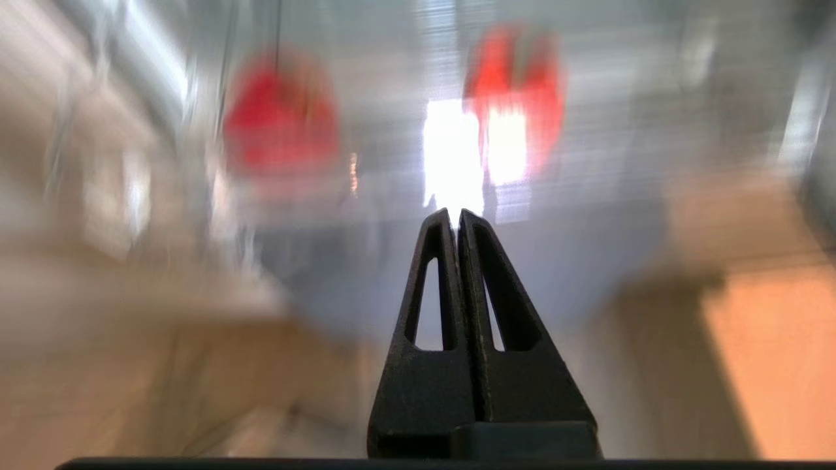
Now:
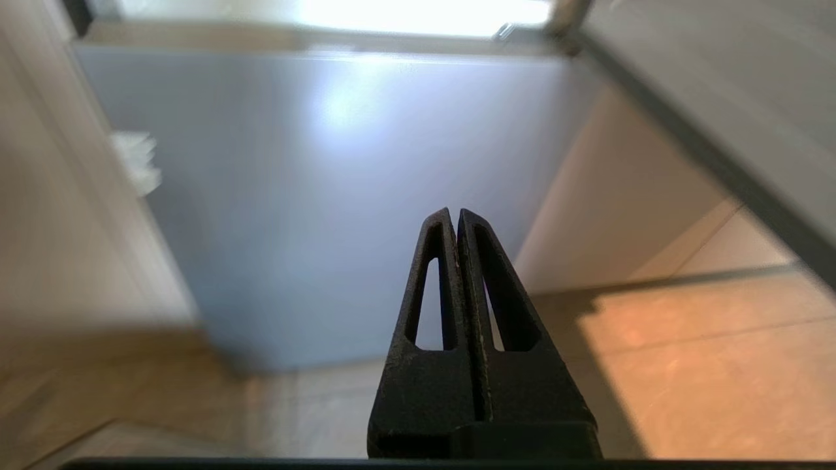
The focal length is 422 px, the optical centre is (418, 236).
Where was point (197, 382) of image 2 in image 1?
[312, 356]
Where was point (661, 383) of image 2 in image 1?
[789, 377]
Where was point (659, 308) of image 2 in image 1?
[799, 286]
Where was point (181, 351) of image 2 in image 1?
[296, 328]
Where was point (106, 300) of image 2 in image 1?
[229, 302]
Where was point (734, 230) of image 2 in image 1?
out of view
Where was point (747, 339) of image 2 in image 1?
out of view
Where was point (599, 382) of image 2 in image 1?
[710, 373]
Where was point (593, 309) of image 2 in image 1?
[711, 287]
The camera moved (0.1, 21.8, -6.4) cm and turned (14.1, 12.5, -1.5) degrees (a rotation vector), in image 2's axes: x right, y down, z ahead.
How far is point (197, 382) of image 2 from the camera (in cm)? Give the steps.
Match in image 1: (312, 356)
Lens distortion: small
With the camera's turn undone = (312, 356) rotated by (-14.1, -12.5, 1.5) degrees = (181, 493)
Disparity in y = 493 − 382 = 111 px
Pixels from centre = 493 − 236 = 257 px
Depth = (focal length × move down − pixels from centre × move ahead) ÷ disparity = (422 × 21.8 − 257 × (-6.4)) ÷ 111 = (9199.6 − (-1644.8)) ÷ 111 = 10844.4 ÷ 111 = 97.7 cm
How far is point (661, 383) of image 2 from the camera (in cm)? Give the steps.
Match in image 1: (789, 377)
Lens distortion: small
With the camera's turn undone = (789, 377) rotated by (-14.1, -12.5, 1.5) degrees = (676, 481)
Disparity in y = 481 − 383 = 98 px
Pixels from centre = 481 − 236 = 245 px
Depth = (focal length × move down − pixels from centre × move ahead) ÷ disparity = (422 × 21.8 − 245 × (-6.4)) ÷ 98 = (9199.6 − (-1568)) ÷ 98 = 10767.6 ÷ 98 = 109.9 cm
